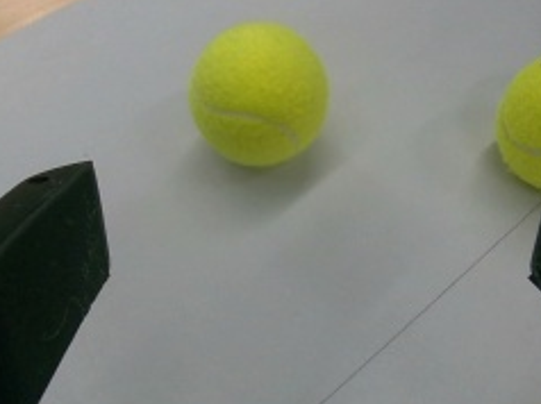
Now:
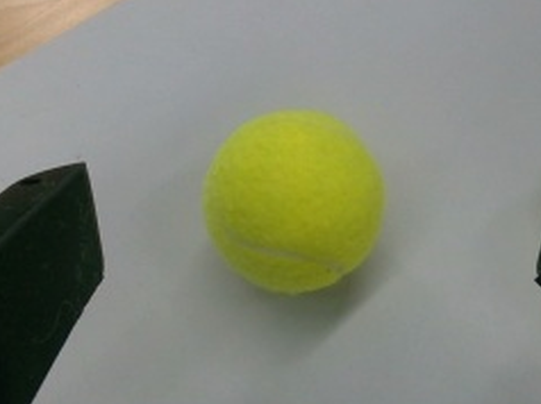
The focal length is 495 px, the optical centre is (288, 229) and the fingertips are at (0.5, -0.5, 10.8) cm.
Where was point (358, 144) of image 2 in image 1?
[306, 43]
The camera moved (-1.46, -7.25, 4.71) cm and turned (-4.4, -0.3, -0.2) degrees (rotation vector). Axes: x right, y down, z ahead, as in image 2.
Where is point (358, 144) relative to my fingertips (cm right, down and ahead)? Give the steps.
In image 1: (306, 43)
Lens distortion: small
Corrected for the turn = (306, 43) rotated by (4.4, 0.3, 0.2) degrees = (310, -2)
Disparity in y = -2 - 144 = -146 px
Pixels from centre = -2 - 229 = -231 px
Depth = (focal length * move down - pixels from centre * move ahead) / disparity = (495 * (-7.25) - (-231) * 4.71) / (-146) = (-3588.75 - (-1088.01)) / (-146) = -2500.74 / (-146) = 17.1 cm
Right of the camera = (x - centre x) * depth / focal length = (358 - 288) * 17.1 / 495 = 2.4 cm
Down from the camera = (y - centre y) * depth / focal length = (144 - 229) * 17.1 / 495 = -2.9 cm
From the fingertips = (right, down, depth) - fingertips = (2.4, -2.9, 17.1) - (0.5, -0.5, 10.8) = (1.9, -2.4, 6.3) cm
Would closing now pinch that exact spot? no
